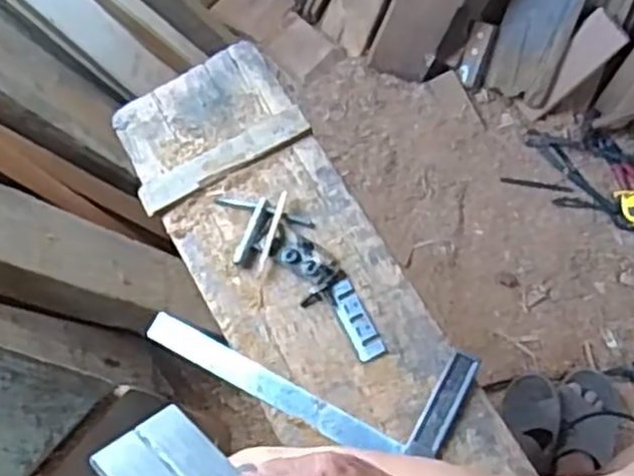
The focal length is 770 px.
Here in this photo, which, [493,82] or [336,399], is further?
[493,82]

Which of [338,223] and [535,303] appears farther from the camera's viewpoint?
[535,303]

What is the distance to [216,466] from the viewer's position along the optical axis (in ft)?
1.70

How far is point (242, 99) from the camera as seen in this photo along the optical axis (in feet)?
2.83

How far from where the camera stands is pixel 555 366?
1332mm

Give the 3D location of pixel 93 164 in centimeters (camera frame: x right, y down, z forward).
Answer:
(-33.4, -10.9, 114.9)

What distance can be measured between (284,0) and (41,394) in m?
0.99

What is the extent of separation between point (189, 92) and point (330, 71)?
645 millimetres

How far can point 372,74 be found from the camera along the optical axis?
146.6 centimetres

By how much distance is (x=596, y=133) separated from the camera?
1.47 metres

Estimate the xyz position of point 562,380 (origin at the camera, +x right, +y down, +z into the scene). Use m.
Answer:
(0.411, 0.238, 1.283)

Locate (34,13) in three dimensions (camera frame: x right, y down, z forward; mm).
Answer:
(-410, -326, 1116)

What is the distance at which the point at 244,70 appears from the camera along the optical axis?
877mm

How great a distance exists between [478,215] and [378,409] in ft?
2.52

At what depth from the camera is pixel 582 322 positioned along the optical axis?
1358mm

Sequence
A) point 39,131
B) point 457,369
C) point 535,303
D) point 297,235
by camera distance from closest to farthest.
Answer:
1. point 457,369
2. point 297,235
3. point 39,131
4. point 535,303

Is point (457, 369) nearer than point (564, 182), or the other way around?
point (457, 369)

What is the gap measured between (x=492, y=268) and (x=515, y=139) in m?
0.26

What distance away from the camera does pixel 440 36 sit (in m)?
1.40

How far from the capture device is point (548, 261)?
4.562ft

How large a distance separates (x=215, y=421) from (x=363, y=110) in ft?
2.07

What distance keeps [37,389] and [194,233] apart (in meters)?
0.25

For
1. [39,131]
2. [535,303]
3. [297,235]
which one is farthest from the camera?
[535,303]
